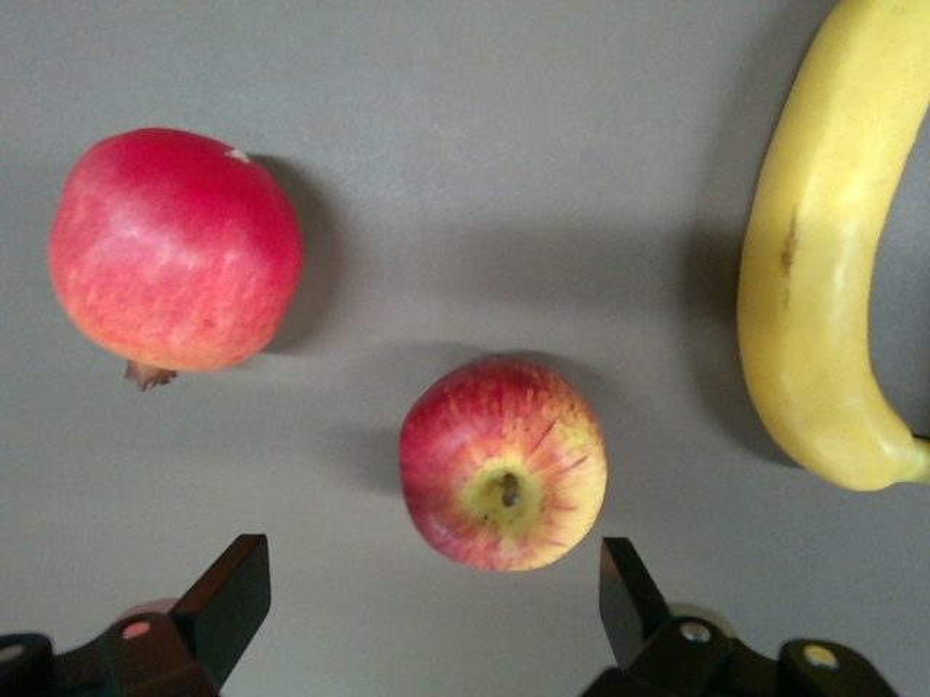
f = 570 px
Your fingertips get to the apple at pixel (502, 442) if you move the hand 0.8 in to the right, 1.3 in up and 0.6 in forward.
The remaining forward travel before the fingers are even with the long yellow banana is 0.8 in.
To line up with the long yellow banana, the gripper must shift right.
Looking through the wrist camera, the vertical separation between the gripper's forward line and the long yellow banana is 5.4 in up.
